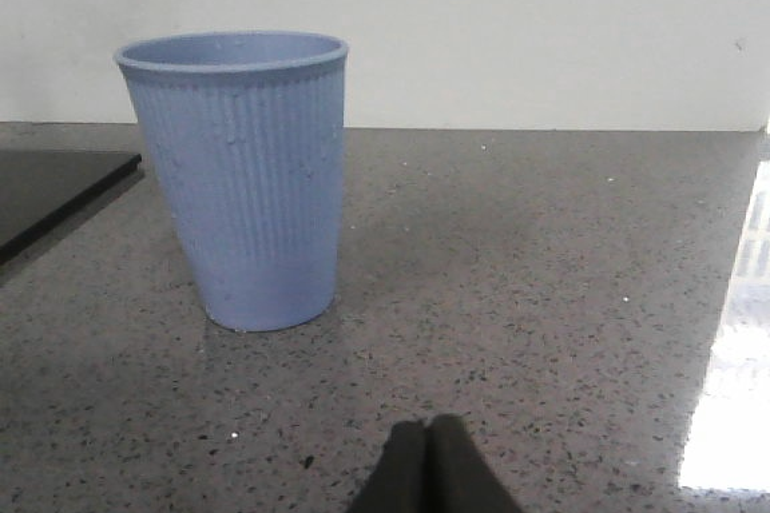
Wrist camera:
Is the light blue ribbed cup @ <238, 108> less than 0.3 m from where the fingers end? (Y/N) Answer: Y
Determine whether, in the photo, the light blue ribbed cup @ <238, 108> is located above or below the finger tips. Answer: above
